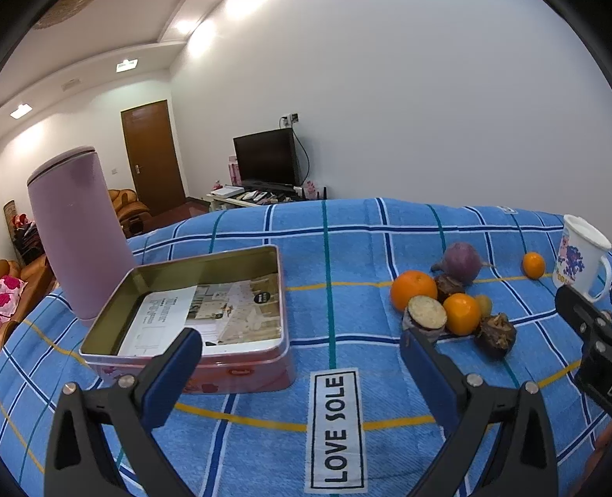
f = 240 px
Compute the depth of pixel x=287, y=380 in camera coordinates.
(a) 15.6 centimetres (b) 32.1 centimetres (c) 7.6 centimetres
(a) 15.6 centimetres
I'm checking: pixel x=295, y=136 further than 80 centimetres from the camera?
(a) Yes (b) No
(a) Yes
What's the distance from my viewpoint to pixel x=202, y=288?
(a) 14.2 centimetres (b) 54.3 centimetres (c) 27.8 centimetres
(c) 27.8 centimetres
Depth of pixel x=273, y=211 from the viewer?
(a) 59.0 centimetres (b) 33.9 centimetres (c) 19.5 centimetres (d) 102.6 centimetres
(b) 33.9 centimetres
